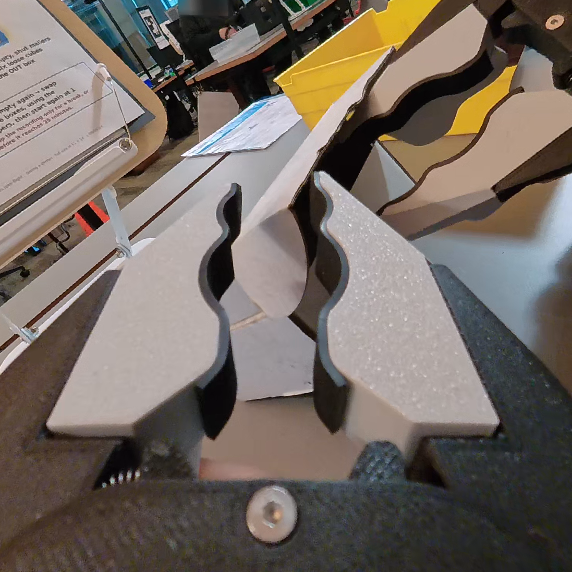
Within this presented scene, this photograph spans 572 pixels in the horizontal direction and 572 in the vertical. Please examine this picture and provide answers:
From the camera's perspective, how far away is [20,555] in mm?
51

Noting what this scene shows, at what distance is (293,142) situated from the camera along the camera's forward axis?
0.601 meters

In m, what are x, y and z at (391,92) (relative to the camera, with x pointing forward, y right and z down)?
(0.181, 0.048, -0.089)

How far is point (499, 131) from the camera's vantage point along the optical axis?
0.157 metres

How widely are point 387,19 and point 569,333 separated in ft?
1.674

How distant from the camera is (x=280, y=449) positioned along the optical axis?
0.787 feet

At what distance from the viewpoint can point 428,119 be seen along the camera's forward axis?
20.5 cm

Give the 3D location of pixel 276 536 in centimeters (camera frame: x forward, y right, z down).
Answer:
(5.7, -0.1, 3.0)

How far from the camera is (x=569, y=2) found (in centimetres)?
14.3

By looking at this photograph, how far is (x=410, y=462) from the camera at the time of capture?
0.069 metres

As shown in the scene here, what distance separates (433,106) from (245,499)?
197mm

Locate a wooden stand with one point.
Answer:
(147, 81)

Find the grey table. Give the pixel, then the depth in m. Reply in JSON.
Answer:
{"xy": [538, 269], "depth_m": 0.241}

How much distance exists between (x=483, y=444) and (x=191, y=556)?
0.043 meters

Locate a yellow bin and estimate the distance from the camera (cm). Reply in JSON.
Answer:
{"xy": [326, 74], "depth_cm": 42.0}

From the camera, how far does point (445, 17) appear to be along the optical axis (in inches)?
6.73
